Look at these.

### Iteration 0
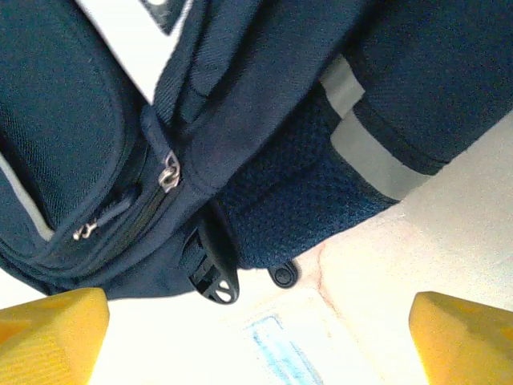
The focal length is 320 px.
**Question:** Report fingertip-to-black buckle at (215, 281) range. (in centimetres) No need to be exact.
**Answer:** 5 centimetres

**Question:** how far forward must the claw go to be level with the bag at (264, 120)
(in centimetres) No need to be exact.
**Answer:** 4 centimetres


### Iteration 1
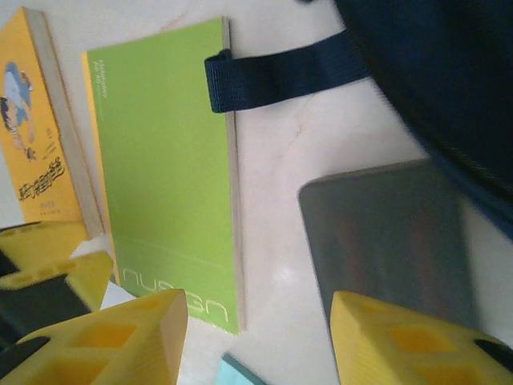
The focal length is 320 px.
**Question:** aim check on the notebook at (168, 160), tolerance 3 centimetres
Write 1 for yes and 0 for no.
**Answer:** 0

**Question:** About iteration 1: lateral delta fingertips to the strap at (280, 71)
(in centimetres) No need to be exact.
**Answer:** right: 1 centimetre

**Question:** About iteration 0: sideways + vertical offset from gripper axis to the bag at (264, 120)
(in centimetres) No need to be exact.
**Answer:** right: 0 centimetres and up: 5 centimetres

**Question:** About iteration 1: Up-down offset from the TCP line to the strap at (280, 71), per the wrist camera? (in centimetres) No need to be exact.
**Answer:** up: 6 centimetres

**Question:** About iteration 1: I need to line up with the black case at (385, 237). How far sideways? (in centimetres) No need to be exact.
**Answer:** right: 6 centimetres

